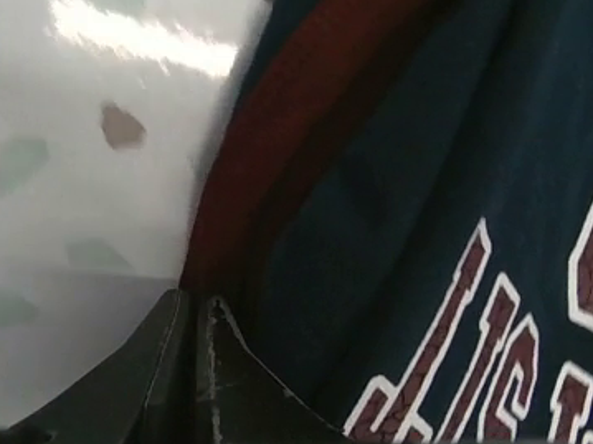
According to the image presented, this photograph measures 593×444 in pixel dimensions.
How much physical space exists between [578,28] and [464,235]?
0.060 m

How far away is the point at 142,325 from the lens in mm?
116

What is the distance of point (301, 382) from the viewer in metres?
0.158

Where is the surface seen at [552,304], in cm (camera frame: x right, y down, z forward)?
(6.9, 2.2, 18.3)

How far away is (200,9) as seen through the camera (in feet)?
0.449

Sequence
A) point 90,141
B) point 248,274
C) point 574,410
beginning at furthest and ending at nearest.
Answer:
point 574,410 → point 248,274 → point 90,141

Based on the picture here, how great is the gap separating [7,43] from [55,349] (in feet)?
0.220

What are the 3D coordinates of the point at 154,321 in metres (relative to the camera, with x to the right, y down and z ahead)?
(-0.027, 0.018, 0.119)

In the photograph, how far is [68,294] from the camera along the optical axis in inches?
5.49

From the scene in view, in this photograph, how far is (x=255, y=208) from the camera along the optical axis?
0.495ft

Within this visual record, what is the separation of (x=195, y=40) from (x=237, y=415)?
8.7 cm

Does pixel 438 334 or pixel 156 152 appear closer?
pixel 156 152

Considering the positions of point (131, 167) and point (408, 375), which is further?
point (408, 375)

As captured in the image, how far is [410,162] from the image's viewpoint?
6.32 inches

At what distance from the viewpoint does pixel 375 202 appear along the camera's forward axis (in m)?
0.161

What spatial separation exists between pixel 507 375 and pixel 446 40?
90mm

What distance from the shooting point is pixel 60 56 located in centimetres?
12.6

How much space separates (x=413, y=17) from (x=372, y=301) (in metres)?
0.070

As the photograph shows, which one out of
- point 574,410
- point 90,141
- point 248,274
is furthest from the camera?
point 574,410

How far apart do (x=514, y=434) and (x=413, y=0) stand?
118 mm

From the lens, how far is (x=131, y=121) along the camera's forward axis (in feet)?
0.447

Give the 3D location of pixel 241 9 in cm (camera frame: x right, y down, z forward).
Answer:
(-1.2, -4.7, 14.1)
